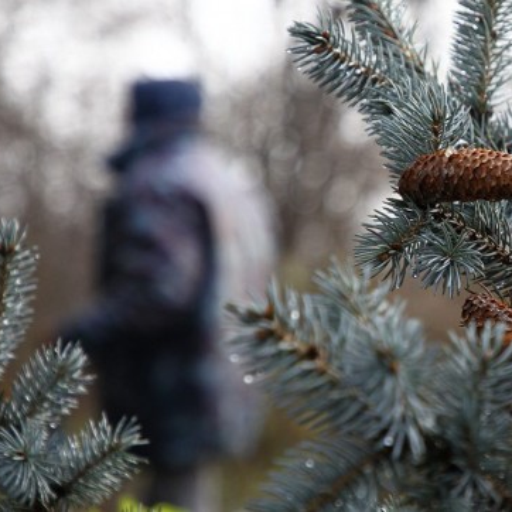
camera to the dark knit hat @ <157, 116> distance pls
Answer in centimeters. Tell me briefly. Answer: Relative to the camera, the dark knit hat @ <157, 116> sits at a depth of 361.3 centimeters.
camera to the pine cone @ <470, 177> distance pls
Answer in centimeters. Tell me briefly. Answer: Relative to the camera, the pine cone @ <470, 177> sits at a depth of 93.6 centimeters.
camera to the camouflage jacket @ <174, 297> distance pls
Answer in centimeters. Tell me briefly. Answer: Relative to the camera, the camouflage jacket @ <174, 297> sits at a depth of 327.6 centimeters.
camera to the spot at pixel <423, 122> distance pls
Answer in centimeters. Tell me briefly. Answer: Relative to the camera, the spot at pixel <423, 122> sits at a depth of 98.7 centimeters.
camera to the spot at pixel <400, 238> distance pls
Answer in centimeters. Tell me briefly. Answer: Relative to the camera, the spot at pixel <400, 238> sits at a depth of 99.4 centimeters.
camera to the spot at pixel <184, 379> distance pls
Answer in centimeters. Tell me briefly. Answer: Relative to the camera, the spot at pixel <184, 379> sits at a depth of 344.7 centimeters.
